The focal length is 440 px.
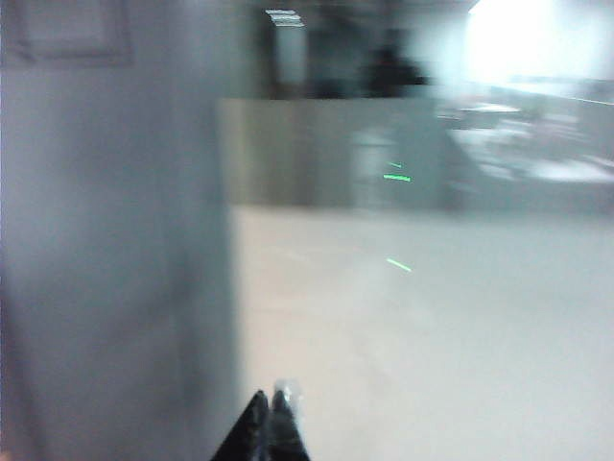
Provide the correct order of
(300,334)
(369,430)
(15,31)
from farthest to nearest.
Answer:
1. (300,334)
2. (369,430)
3. (15,31)

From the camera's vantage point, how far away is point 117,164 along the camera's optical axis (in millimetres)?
413

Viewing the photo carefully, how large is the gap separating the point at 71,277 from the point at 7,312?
0.314 feet

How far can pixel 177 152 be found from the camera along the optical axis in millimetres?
398

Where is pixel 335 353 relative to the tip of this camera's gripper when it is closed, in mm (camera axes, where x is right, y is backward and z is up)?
(55, -796, -218)

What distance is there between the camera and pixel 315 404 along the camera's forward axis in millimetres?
758

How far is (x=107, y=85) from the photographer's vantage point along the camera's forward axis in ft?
1.266

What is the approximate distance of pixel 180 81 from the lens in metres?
0.379

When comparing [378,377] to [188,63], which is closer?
[188,63]

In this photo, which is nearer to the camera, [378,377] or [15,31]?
[15,31]

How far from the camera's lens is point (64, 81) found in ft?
1.281

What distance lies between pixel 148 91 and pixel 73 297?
239 millimetres

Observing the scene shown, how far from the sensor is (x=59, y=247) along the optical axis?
17.78 inches

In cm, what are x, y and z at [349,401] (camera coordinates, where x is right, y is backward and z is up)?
(6.5, -76.3, -30.1)

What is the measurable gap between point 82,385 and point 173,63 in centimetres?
37.4

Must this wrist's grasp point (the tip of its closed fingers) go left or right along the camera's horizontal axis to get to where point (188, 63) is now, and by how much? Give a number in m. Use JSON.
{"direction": "left", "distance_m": 0.099}

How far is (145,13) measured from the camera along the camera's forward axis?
35.8 cm

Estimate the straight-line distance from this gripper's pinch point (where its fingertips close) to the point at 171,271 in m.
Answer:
0.385

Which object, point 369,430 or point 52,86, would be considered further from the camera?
point 369,430

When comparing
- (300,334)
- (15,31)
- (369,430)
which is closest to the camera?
(15,31)

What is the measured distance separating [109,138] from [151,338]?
21.4 centimetres

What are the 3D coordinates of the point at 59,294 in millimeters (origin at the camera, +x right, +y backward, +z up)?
(-270, -469, -70)

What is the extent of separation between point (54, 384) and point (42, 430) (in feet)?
0.244

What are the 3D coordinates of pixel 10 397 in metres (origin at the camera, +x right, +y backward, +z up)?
(-0.359, -0.517, -0.199)

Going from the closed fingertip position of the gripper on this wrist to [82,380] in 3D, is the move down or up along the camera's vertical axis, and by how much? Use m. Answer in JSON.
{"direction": "down", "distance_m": 0.136}

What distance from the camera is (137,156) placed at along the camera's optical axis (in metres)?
0.406

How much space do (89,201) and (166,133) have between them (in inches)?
4.41
